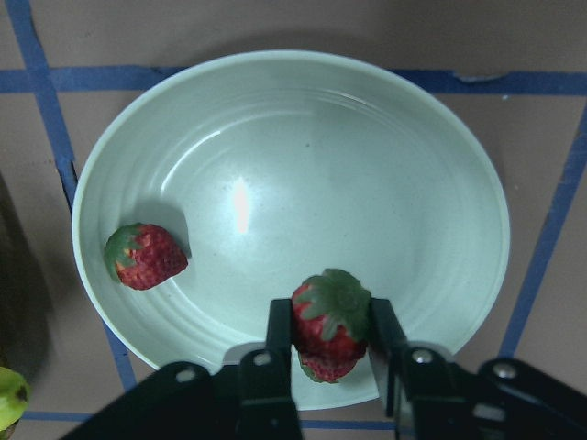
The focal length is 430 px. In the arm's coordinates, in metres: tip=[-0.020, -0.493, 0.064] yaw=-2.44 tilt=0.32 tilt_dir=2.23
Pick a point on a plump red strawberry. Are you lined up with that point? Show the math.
Plump red strawberry: pixel (143, 256)
Going straight down, the gripper lands at: (331, 322)
Gap right in the picture ≈ -0.084 m
Gap up in the picture ≈ 0.004 m
Picture right, in the arm's axes = (cos(yaw), sin(yaw)) = (cos(-2.44), sin(-2.44)) = (-0.764, -0.645)
Picture up, in the arm's axes = (-sin(yaw), cos(yaw)) = (0.645, -0.764)
Move = gap right × picture right + gap up × picture up = -0.084 × (-0.764, -0.645) + 0.004 × (0.645, -0.764) = (0.067, 0.051) m
Target = tip + move = (-0.020, -0.493) + (0.067, 0.051) = (0.047, -0.442) m
Distance to move = √(0.067² + 0.051²) = 0.084 m
Lined up (within 0.02 m)? 0.084 ≥ 0.02, so no
